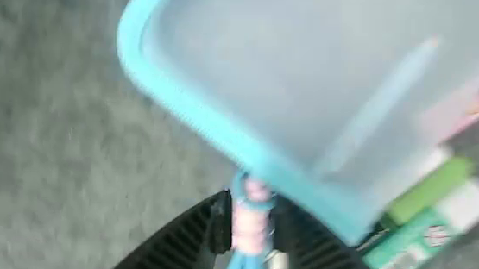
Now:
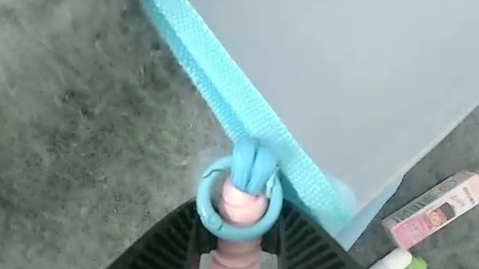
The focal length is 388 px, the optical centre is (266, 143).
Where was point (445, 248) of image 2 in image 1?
out of view
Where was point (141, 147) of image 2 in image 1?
[86, 51]
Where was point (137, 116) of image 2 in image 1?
[72, 10]
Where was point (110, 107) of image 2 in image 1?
[35, 1]
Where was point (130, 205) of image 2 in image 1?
[87, 126]
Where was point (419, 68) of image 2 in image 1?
out of view
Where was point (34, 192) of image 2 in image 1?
out of view
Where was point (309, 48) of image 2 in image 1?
out of view
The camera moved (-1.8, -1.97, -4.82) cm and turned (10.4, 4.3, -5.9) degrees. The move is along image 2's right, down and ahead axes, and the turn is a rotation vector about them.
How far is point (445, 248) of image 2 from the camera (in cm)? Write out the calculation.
Match in image 1: out of view, so can't triangulate
Estimated depth ~ 23.4 cm
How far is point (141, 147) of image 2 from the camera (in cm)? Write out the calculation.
Match in image 1: (86, 51)
Lens distortion: small
Corrected for the turn = (86, 51) rotated by (-10.4, -4.3, 5.9) degrees = (63, 102)
Shift in x = 63 - 141 = -78 px
Pixels from centre = 63 - 266 = -203 px
Depth = (focal length * move right - pixels from centre * move ahead) / shift = (388 * (-1.8) - (-203) * (-4.82)) / (-78) = (-698.4 - 978.46) / (-78) = -1676.86 / (-78) = 21.5 cm
